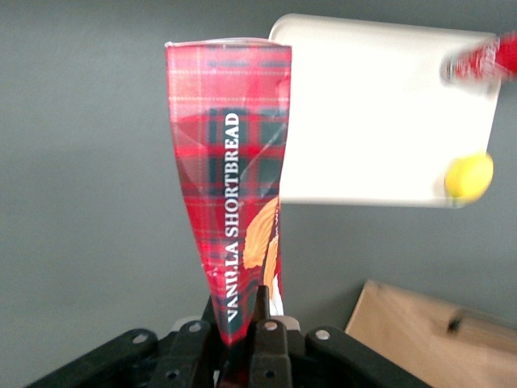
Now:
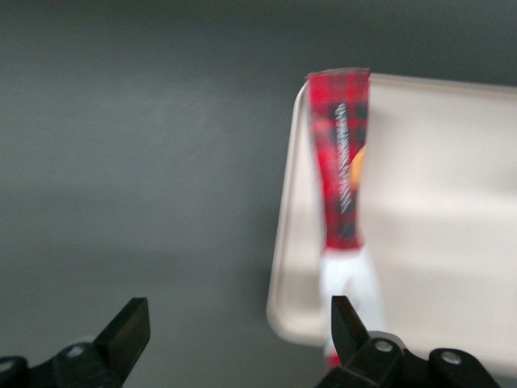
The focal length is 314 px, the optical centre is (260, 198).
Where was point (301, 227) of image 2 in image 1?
hidden
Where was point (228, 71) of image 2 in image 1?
[218, 16]
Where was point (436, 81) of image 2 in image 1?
[356, 21]
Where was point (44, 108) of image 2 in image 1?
[77, 49]
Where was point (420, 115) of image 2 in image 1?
[347, 45]
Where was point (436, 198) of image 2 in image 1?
[360, 100]
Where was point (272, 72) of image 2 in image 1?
[249, 16]
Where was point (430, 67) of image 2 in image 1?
[352, 11]
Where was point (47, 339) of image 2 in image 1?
[101, 227]
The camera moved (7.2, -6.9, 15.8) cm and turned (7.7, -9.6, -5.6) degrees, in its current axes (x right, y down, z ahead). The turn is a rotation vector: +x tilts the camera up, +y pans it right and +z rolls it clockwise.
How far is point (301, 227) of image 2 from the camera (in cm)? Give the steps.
In image 1: hidden, so can't triangulate
Estimated depth ~ 32.2 cm
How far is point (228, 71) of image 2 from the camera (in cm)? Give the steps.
In image 1: (218, 16)
Lens distortion: small
Without the rotation = (218, 16) rotated by (-7.7, 9.6, 5.6) degrees = (287, 69)
Parallax in x = 287 - 228 = 59 px
Pixels from centre = 287 - 260 = 27 px
Depth = (focal length * move right - pixels from centre * move ahead) / parallax = (314 * 7.2 - 27 * 15.8) / 59 = (2260.8 - 426.6) / 59 = 1834.2 / 59 = 31.1 cm
